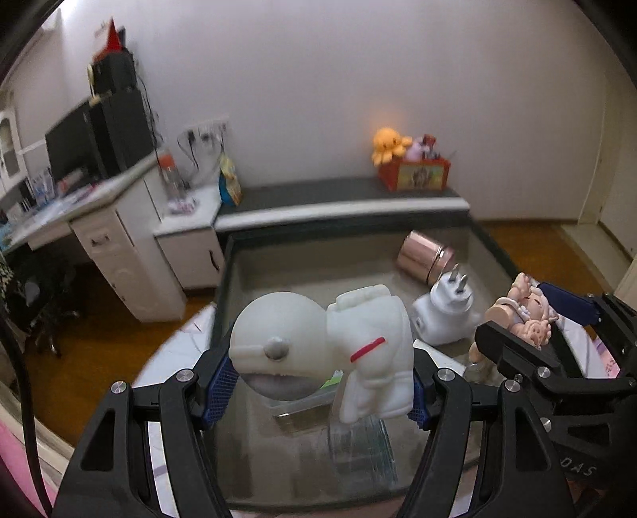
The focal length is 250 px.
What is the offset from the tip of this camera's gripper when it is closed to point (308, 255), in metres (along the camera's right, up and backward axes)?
(-0.004, 0.042, -0.115)

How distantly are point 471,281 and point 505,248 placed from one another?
1539 mm

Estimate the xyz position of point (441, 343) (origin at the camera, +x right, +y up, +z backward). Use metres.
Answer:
(0.100, -0.063, -0.165)

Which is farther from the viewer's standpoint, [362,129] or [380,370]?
[362,129]

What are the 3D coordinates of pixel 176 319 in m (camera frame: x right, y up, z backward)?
(-0.669, -0.279, -1.044)

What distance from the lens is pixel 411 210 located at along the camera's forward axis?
941 mm

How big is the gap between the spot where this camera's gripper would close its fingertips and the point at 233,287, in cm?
10.8

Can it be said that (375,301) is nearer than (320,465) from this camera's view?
Yes

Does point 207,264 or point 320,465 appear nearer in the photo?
point 320,465

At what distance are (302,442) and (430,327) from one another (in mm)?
125

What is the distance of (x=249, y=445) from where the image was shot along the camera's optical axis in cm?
13.3

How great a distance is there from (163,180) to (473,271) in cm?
121.8

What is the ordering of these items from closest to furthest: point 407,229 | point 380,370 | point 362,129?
1. point 380,370
2. point 407,229
3. point 362,129

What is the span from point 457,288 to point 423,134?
3.996 ft

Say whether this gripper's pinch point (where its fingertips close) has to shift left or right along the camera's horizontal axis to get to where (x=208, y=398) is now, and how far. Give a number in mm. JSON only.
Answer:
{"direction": "left", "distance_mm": 34}

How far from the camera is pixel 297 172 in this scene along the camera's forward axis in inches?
45.74

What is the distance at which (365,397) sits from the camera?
0.07 meters

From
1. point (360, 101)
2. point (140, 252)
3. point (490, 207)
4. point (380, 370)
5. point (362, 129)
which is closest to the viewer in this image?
point (380, 370)

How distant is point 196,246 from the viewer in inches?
37.33

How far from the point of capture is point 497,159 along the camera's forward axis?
1.13 m

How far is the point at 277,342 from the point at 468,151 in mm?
1538

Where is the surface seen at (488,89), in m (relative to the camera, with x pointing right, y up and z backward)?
(0.986, 0.972, -0.841)

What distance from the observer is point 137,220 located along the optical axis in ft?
2.56

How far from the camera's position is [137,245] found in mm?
775

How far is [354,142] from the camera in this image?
3.529 ft

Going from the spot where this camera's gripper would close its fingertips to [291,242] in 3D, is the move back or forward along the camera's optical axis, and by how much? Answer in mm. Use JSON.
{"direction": "forward", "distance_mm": 108}

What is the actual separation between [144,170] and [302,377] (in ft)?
3.65
